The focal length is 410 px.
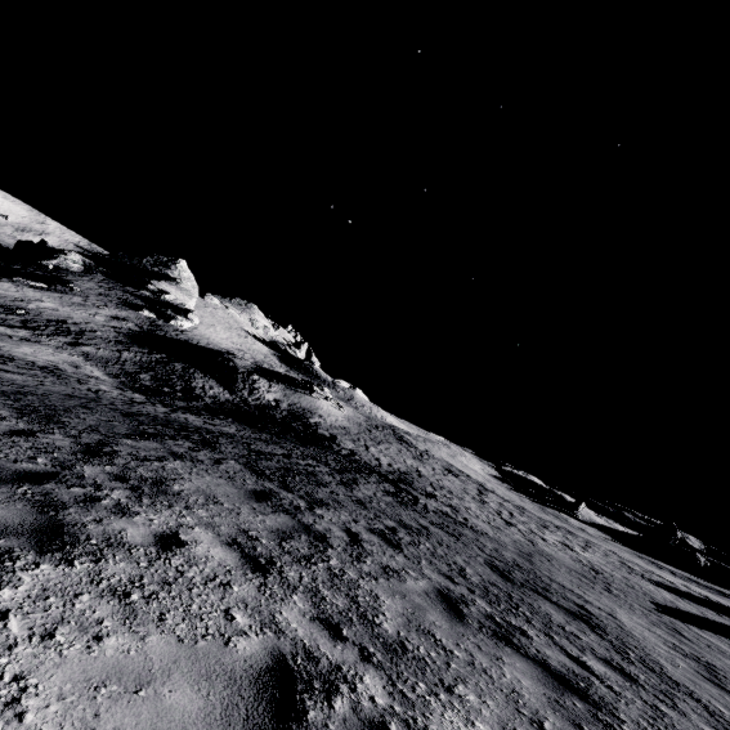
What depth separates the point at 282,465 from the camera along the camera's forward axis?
1311 cm

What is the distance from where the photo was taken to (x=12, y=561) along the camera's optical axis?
2959mm

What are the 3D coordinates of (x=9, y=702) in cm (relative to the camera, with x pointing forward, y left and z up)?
(186, 165, -157)

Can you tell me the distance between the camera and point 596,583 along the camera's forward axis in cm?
1310

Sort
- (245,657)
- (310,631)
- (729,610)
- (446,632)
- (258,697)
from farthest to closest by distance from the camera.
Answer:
(729,610), (446,632), (310,631), (245,657), (258,697)

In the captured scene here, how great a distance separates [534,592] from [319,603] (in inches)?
254

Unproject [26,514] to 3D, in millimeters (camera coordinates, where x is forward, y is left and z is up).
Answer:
(3880, 3205, -1432)

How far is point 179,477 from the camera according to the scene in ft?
24.6

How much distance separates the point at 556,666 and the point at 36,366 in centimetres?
2020

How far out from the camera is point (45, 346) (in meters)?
25.4

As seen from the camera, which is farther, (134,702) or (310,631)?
(310,631)

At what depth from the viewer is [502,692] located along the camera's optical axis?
404 centimetres

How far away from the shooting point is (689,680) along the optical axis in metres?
6.89

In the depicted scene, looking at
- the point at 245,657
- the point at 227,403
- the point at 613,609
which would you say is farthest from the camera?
the point at 227,403

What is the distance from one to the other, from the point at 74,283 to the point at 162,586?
200 ft

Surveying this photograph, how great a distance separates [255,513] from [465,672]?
4076 mm

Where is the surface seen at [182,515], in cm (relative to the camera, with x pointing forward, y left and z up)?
(557, 249, -208)

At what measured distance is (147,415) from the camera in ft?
46.1

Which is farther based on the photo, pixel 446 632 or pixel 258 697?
pixel 446 632

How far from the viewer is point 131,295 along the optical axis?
199 ft

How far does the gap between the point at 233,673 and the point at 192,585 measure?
123cm

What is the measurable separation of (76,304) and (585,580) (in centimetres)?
4986

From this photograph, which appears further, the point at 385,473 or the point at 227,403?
the point at 227,403
